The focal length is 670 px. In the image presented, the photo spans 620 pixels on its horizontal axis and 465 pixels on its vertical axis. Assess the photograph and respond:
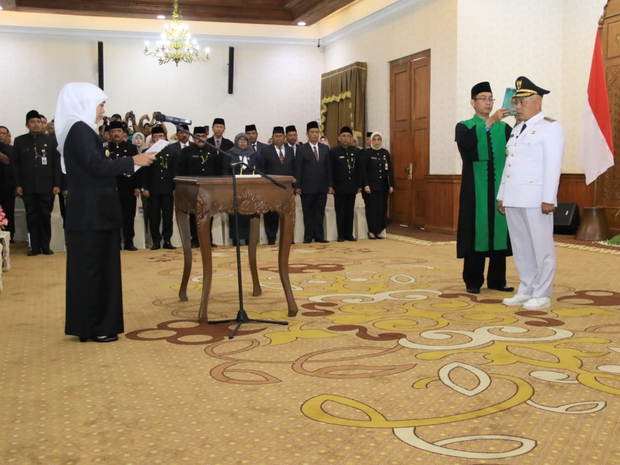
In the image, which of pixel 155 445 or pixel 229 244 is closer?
pixel 155 445

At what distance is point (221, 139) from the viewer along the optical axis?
9.54 m

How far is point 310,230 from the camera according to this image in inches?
365

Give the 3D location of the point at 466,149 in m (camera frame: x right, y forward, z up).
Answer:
(1.18, 5.01, 0.63)

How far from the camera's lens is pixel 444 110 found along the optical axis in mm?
9996

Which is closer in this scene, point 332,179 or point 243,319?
point 243,319

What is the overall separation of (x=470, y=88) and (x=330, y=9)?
3.74m

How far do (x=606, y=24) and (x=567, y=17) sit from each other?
3.40 ft

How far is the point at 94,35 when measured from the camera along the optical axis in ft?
43.0

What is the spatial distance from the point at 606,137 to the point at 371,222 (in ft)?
10.7

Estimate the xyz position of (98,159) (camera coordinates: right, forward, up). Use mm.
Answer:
(-1154, 3666, 396)

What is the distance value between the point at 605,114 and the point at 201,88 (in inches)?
323

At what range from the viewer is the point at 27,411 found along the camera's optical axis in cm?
267

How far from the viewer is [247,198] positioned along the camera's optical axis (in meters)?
4.18

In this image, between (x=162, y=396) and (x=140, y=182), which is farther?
(x=140, y=182)

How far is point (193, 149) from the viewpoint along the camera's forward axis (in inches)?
344

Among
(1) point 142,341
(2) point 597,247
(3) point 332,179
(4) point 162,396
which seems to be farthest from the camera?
(3) point 332,179

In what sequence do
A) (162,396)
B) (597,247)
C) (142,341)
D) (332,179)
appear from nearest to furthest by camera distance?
(162,396)
(142,341)
(597,247)
(332,179)

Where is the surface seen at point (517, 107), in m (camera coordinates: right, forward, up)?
(1.38, 4.41, 0.83)

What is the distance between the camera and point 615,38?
8716 millimetres

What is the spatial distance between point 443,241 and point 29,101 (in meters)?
8.57

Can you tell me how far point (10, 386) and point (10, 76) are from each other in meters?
11.3

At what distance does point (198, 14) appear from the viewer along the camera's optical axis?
12.6 metres
